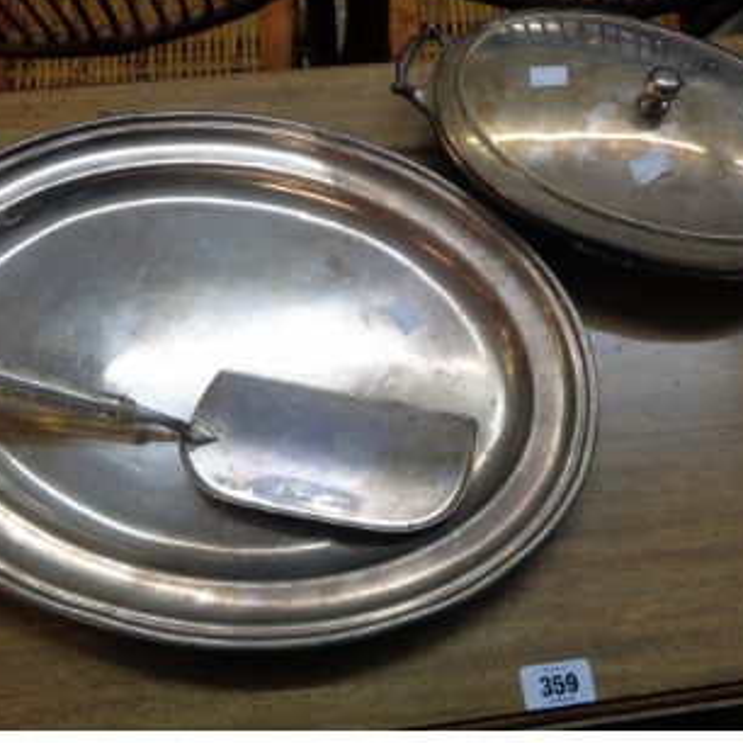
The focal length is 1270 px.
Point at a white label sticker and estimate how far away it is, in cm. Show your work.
Location: (557, 683)
Edges: (520, 688), (593, 681)
Span in pixels = sqrt((593 - 520)^2 + (688 - 681)^2) = 73 px
Actual span ≈ 3.9 cm
Depth = focal length * actual span / span in pixels = 1270 * 3.9 / 73 = 67.8 cm
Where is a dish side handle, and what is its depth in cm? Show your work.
Location: (406, 64)
Edges: (409, 100), (426, 23)
Span in pixels = sqrt((426 - 409)^2 + (100 - 23)^2) = 79 px
Actual span ≈ 4.9 cm
Depth = focal length * actual span / span in pixels = 1270 * 4.9 / 79 = 78.8 cm
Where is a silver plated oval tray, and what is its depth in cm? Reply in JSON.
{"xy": [188, 312], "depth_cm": 76.0}
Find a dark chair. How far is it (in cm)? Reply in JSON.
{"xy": [66, 25], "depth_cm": 97.0}
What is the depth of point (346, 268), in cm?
78.4
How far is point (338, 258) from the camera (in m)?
0.79
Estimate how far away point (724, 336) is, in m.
0.78
